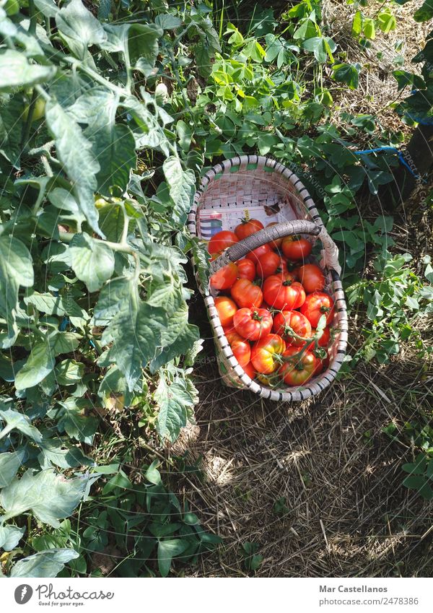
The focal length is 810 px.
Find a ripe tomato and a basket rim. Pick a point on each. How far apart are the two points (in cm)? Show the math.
Ripe tomato: pixel (283, 292), depth ≈ 139.1 cm
Basket rim: pixel (334, 276), depth ≈ 141.0 cm
Difference in the image plane ≈ 9.4 cm
Depth difference = 141.0 − 139.1 = 1.9 cm
Distance = √(difference in the image plane² + depth difference²) = √(9.4² + 1.9²) = 9.6 cm
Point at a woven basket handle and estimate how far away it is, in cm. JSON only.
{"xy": [263, 240], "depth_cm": 131.8}
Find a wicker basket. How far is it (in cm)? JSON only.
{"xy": [291, 218], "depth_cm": 150.7}
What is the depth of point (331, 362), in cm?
137.3
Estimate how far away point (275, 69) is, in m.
1.554
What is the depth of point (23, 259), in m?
0.916
